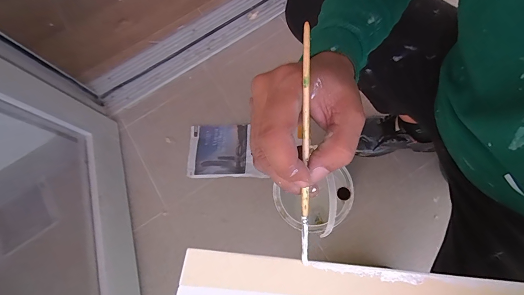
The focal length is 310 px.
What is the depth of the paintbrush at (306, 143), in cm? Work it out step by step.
Edge pixels: (306, 21), (304, 264)
Actual size across the line of sight ≈ 17.4 cm
Apparent size = √((306 − 304)² + (264 − 21)²) = 243 px
Distance from the camera = focal length × actual size / apparent size = 310 × 17.4 / 243 = 22.2 cm
